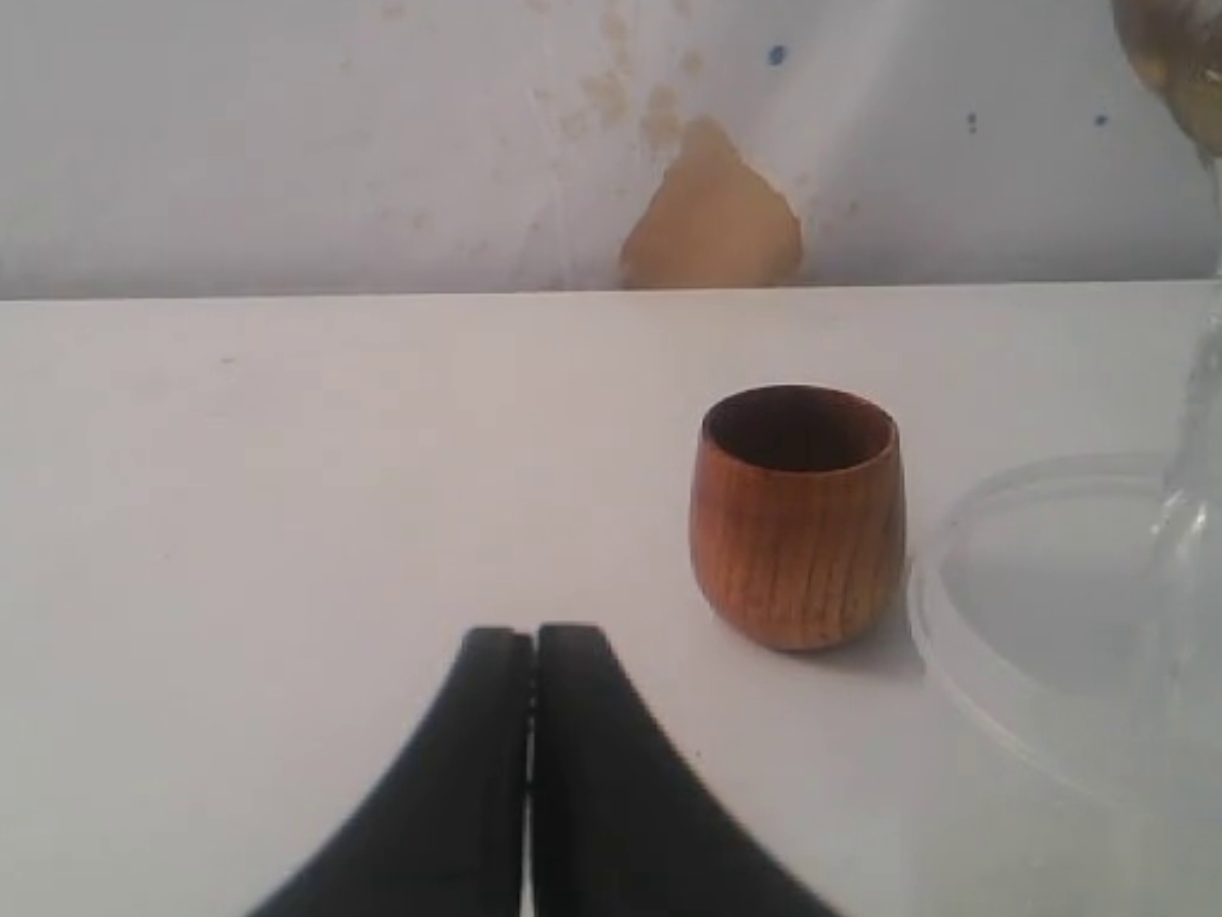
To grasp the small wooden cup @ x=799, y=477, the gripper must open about 70 millimetres.
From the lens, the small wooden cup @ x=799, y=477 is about 377 millimetres away.
